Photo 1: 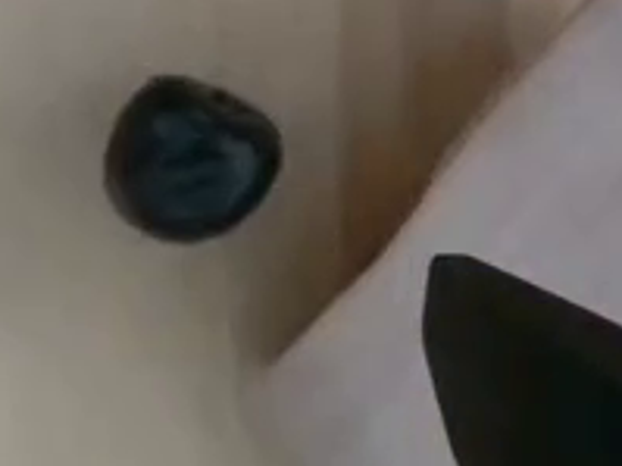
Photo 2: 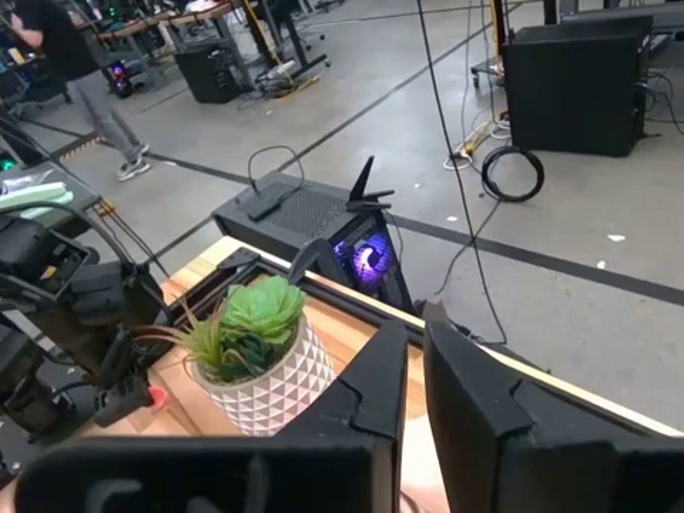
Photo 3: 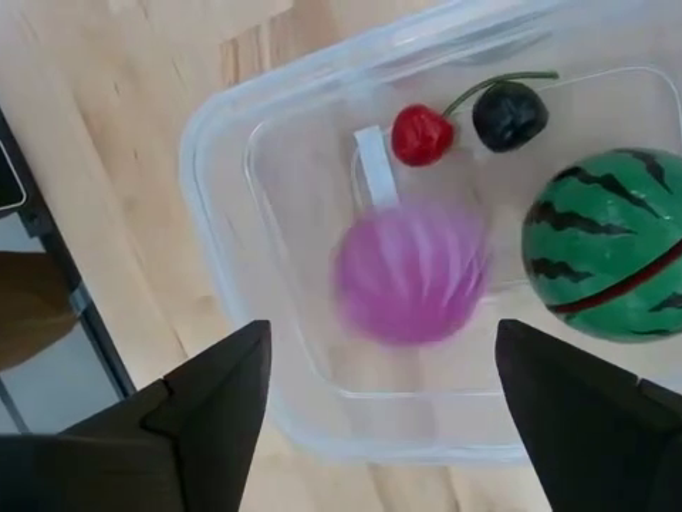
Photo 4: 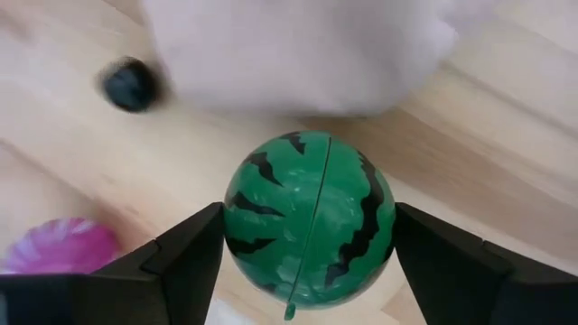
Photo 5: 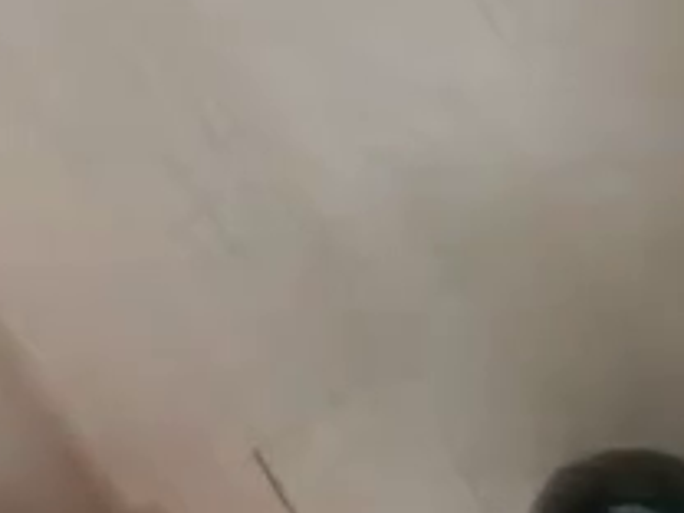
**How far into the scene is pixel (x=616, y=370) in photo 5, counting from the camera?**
Along the camera's viewing axis, pixel (x=616, y=370) in photo 5 is 4.5 in out.

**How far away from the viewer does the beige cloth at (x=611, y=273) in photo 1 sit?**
The z-distance from the camera to the beige cloth at (x=611, y=273) in photo 1 is 6.2 in.

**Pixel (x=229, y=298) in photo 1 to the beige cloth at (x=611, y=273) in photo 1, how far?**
The segment joining pixel (x=229, y=298) in photo 1 and the beige cloth at (x=611, y=273) in photo 1 has a length of 2.2 in.

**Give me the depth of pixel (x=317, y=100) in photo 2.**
From the lens, pixel (x=317, y=100) in photo 2 is about 170.6 in away.

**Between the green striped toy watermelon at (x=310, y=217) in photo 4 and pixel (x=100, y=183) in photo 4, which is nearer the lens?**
Of pixel (x=100, y=183) in photo 4 and the green striped toy watermelon at (x=310, y=217) in photo 4, the lower depth value goes to the green striped toy watermelon at (x=310, y=217) in photo 4.

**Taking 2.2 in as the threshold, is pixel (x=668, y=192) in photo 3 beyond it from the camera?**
yes

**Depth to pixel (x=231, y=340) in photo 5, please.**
The camera depth at pixel (x=231, y=340) in photo 5 is 5.1 in.

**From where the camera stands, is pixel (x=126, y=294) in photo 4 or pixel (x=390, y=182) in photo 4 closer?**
Out of pixel (x=126, y=294) in photo 4 and pixel (x=390, y=182) in photo 4, closest to the camera is pixel (x=126, y=294) in photo 4.

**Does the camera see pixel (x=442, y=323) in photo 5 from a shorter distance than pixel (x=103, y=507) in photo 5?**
yes

